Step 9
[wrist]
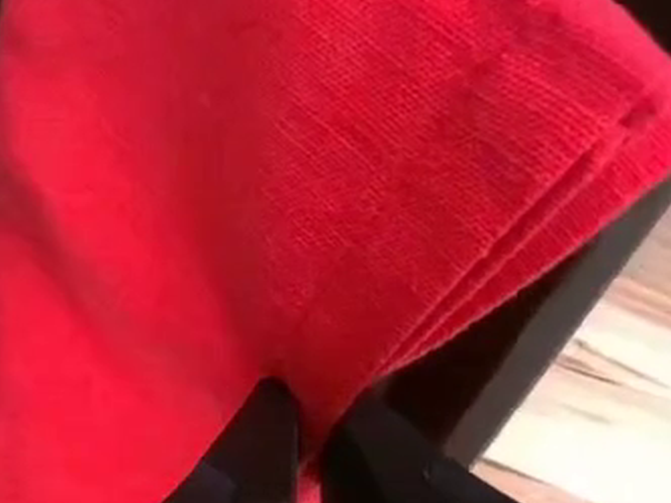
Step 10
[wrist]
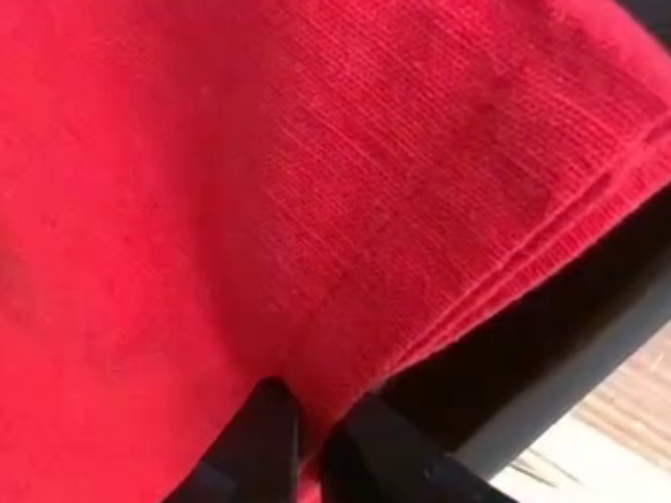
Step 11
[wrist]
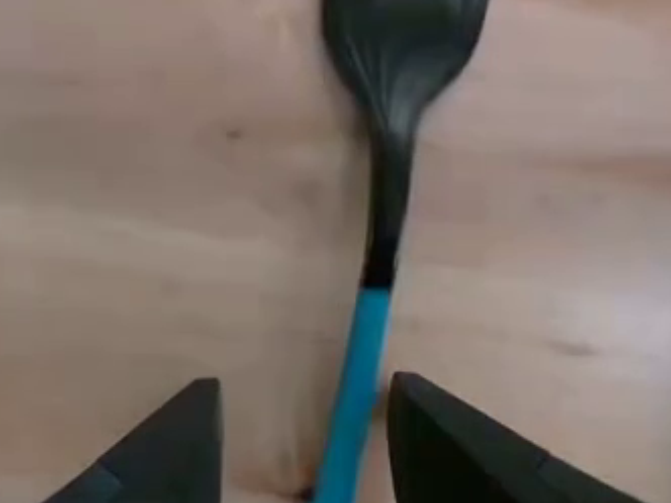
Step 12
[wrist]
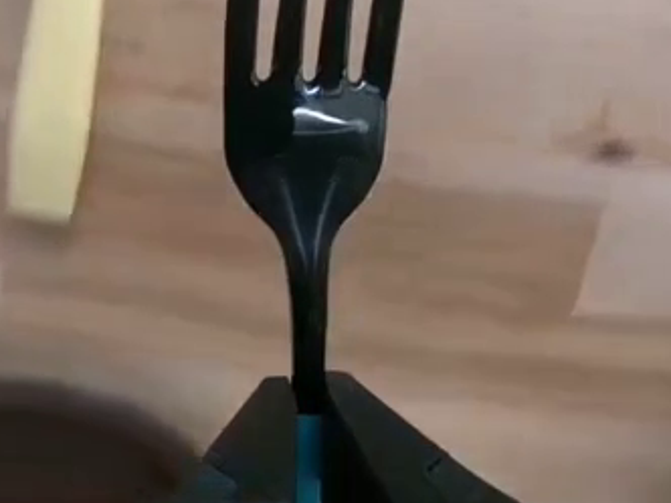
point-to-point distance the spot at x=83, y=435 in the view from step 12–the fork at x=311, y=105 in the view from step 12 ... 134 millimeters
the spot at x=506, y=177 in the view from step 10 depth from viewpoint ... 90 millimeters
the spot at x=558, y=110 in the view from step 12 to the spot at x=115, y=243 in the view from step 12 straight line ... 133 millimeters
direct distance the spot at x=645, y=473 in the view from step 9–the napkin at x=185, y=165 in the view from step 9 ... 150 millimeters
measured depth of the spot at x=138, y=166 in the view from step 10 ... 120 millimeters
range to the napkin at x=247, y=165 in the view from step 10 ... 104 millimeters
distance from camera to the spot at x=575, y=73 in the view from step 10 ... 87 millimeters
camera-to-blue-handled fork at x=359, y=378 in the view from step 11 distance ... 113 millimeters
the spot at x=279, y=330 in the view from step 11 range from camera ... 113 millimeters
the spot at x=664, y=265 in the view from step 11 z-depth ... 133 millimeters
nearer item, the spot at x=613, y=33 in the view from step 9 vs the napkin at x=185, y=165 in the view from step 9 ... The spot at x=613, y=33 in the view from step 9
